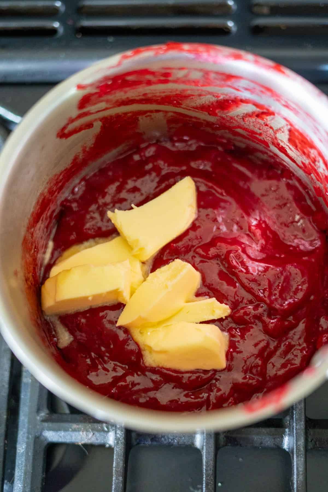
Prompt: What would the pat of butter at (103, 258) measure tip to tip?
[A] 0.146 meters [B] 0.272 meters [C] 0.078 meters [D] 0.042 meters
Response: D

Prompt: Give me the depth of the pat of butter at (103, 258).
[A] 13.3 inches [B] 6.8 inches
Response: A

